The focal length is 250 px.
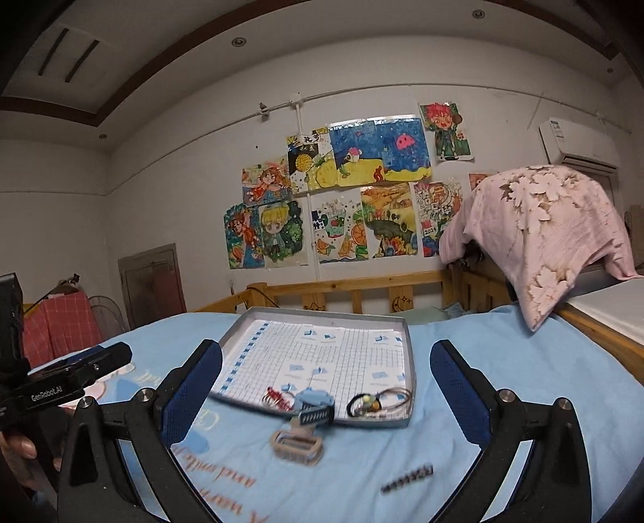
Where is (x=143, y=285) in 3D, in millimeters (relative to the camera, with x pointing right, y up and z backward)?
(-1542, -120, -1710)

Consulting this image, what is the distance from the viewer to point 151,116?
148.5cm

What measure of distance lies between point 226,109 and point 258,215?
2.741ft

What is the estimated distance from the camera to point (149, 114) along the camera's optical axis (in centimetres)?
144.2

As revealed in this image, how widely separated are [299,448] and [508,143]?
1.604m

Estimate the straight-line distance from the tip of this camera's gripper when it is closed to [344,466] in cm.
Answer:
21.3

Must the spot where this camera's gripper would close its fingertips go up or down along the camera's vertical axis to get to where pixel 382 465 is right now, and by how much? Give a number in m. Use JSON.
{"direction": "down", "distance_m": 0.186}

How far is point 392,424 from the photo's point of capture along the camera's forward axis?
278mm

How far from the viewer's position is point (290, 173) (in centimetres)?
128.6

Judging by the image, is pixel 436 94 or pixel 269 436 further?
pixel 436 94

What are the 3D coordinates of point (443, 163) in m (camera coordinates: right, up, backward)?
(0.621, 0.564, -1.093)

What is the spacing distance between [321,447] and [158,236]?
75.30 inches

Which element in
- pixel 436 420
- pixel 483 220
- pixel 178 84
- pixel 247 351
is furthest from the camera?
pixel 178 84

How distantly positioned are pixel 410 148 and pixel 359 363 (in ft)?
3.731

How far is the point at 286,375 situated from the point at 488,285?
2.494 ft

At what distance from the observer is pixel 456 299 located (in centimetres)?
108.9

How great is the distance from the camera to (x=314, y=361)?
0.433 m

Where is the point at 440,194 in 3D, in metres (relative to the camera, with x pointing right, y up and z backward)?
(0.590, 0.395, -1.122)

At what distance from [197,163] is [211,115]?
0.369m

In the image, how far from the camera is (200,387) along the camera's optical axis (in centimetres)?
8.0

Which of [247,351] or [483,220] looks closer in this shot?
[247,351]

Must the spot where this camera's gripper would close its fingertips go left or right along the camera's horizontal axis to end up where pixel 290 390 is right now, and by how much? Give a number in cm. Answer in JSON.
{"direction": "left", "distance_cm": 5.6}

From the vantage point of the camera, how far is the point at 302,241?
132.0 cm

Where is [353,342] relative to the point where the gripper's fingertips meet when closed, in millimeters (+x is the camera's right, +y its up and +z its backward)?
(57, -104, -344)

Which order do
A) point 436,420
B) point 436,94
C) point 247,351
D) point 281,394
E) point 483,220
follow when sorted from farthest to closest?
point 436,94
point 483,220
point 247,351
point 281,394
point 436,420

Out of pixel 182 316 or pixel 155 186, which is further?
pixel 155 186

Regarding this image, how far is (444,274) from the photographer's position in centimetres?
112.5
